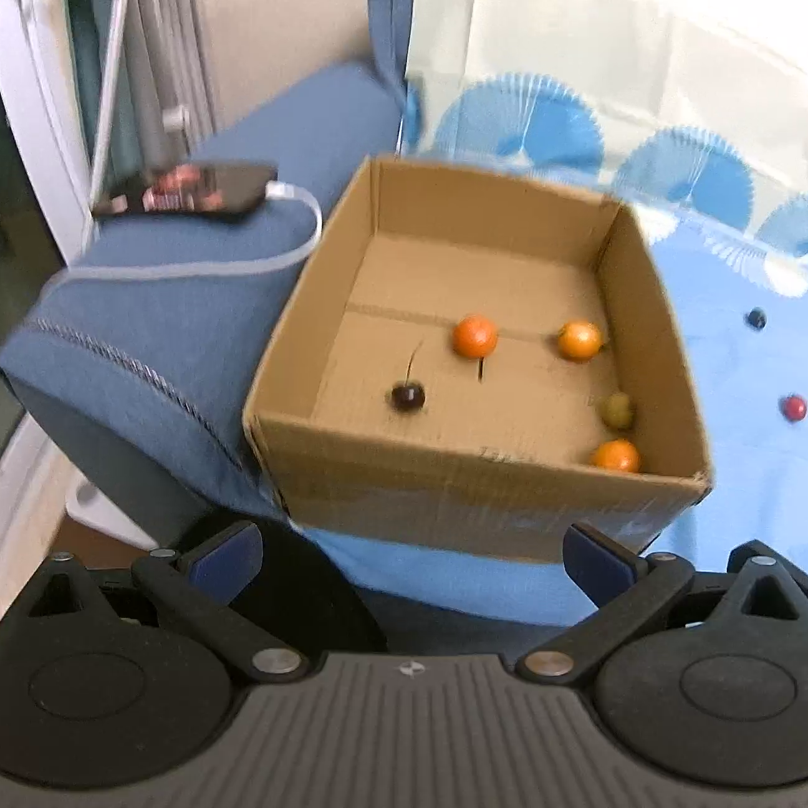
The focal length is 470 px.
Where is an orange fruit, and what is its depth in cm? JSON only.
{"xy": [474, 336], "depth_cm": 39.2}
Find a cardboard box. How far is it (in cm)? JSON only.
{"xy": [465, 490], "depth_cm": 26.3}
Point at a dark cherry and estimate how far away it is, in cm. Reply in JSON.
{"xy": [407, 397], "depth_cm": 35.5}
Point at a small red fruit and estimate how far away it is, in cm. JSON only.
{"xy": [795, 406], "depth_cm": 40.7}
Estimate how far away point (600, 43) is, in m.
0.480
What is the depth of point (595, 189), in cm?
64.1
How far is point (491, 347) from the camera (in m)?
0.398
